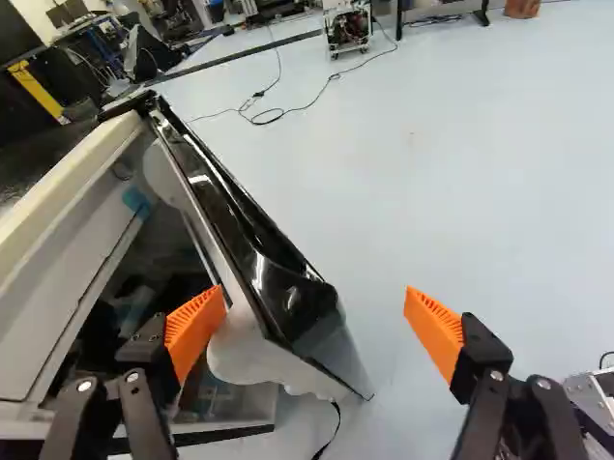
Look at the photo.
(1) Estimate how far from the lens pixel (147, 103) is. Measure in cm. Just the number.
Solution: 37.2
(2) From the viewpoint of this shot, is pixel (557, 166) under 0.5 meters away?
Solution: no
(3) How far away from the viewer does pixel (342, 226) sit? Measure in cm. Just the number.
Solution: 116.0
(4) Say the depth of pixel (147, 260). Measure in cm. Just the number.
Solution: 68.6
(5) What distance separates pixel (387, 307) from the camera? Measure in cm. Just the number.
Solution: 85.7
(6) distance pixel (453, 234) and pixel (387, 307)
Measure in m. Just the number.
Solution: 0.453
